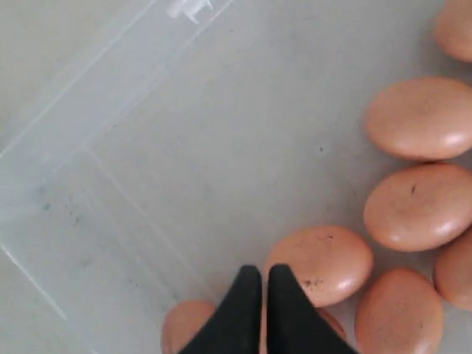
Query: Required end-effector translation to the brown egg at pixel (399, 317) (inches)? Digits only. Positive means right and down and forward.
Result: [2.6, 2.4, 2.7]
